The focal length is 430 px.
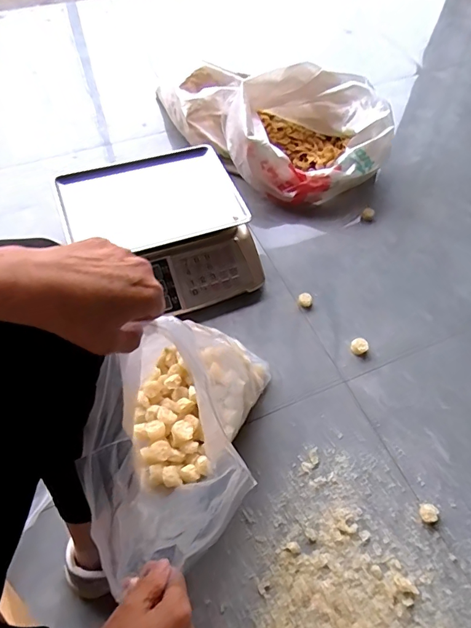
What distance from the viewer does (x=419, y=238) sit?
3.028 ft

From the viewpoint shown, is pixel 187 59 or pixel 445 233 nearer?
pixel 445 233

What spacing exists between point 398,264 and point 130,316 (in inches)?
27.97

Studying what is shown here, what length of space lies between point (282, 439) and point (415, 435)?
222mm

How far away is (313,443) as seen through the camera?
0.703 metres

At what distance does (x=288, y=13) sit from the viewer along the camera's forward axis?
1.472m

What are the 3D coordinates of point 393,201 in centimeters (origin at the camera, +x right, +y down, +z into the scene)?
(34.9, -24.9, 96.2)

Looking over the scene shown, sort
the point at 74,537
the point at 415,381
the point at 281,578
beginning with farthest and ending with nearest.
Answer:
the point at 415,381, the point at 281,578, the point at 74,537

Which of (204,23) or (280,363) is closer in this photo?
(280,363)

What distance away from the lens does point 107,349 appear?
319mm

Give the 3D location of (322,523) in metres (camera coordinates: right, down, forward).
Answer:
(0.128, 0.309, 0.641)

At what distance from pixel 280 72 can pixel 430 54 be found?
112.7 centimetres

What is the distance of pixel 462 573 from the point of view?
2.015 ft

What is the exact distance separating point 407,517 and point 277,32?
1.577 m

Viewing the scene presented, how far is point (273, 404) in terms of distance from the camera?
73.5 cm

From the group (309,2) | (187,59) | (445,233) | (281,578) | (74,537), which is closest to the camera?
(74,537)

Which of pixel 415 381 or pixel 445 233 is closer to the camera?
pixel 415 381

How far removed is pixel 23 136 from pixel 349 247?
3.057ft

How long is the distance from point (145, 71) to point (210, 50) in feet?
0.835

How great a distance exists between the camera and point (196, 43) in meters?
1.544

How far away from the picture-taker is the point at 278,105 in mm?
1019

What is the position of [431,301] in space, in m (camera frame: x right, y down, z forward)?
(0.382, -0.025, 0.848)

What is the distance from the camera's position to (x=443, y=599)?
23.50 inches
